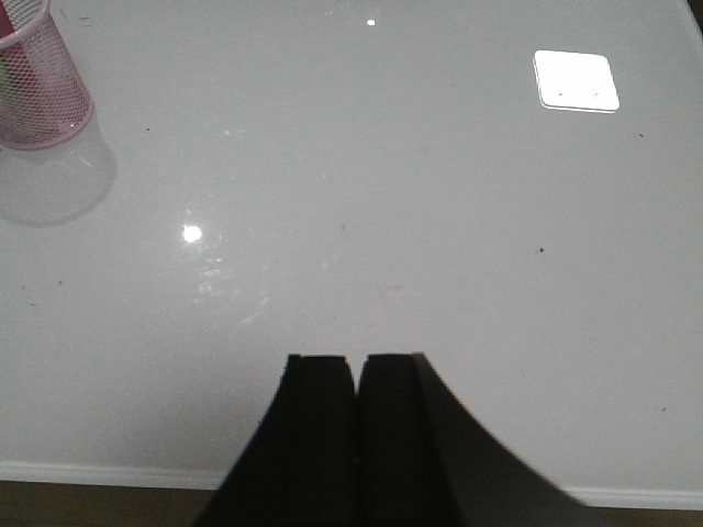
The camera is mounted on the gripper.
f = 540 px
Checking: how far is the spot at x=535, y=298 from my camera right now (centimeters)?
Answer: 39.0
Can you tell me whether the spot at x=55, y=107 or the spot at x=455, y=114 is closer to the camera?
Answer: spot at x=55, y=107
Which one is more distant from the lens: the spot at x=205, y=147 or the spot at x=421, y=371?
Answer: spot at x=205, y=147
If I'm looking through this camera, how far away is the spot at x=175, y=489 (centimeters)?
Answer: 31.3
Estimate depth: the spot at x=668, y=233. In centimeters, please.
Answer: 42.5
